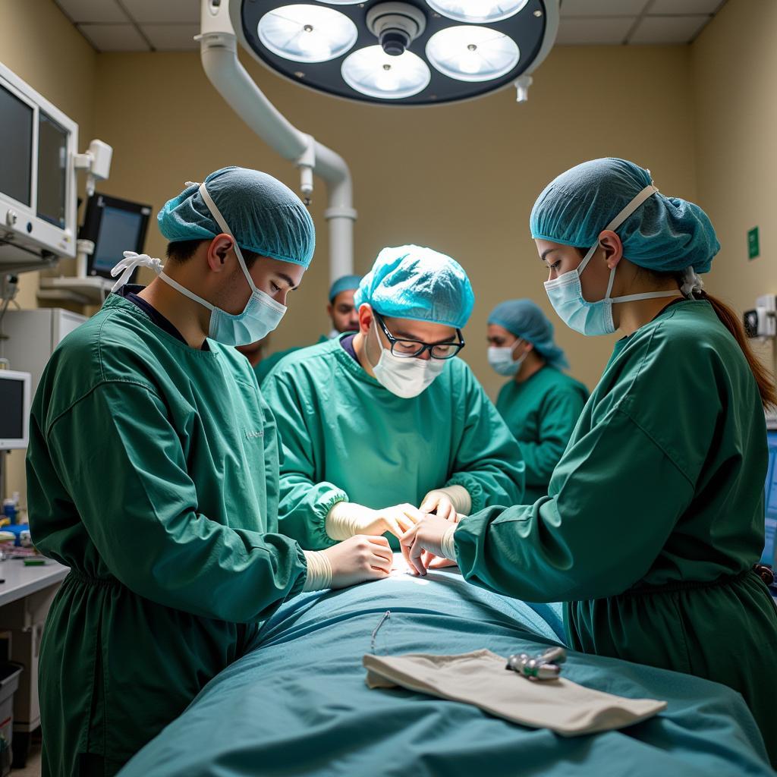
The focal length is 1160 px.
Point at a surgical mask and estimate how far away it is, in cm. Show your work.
Position in the image: (221, 320)
Endpoints: (124, 252), (273, 328)
Size in pixels = sqrt((273 - 124)**2 + (328 - 252)**2) = 167 px
True size ~ 26.6 cm
Depth = focal length * true size / size in pixels = 1160 * 26.6 / 167 = 184.8 cm
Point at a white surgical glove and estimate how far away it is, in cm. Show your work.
Position in the image: (369, 520)
Endpoints: (325, 523), (422, 516)
Size in pixels = sqrt((422 - 325)**2 + (523 - 516)**2) = 97 px
True size ~ 17.1 cm
Depth = focal length * true size / size in pixels = 1160 * 17.1 / 97 = 204.5 cm
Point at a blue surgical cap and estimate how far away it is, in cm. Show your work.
Position in the image: (640, 231)
Endpoints: (540, 194), (718, 246)
Size in pixels = sqrt((718 - 540)**2 + (246 - 194)**2) = 185 px
True size ~ 28.1 cm
Depth = focal length * true size / size in pixels = 1160 * 28.1 / 185 = 176.2 cm
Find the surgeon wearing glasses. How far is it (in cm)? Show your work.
Position in the image: (390, 413)
Endpoints: (353, 535), (437, 253)
Size in pixels = sqrt((437 - 353)**2 + (535 - 253)**2) = 294 px
True size ~ 55.8 cm
Depth = focal length * true size / size in pixels = 1160 * 55.8 / 294 = 220.2 cm
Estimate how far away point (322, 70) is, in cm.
196.6
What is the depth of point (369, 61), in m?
1.98
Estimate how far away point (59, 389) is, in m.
1.61
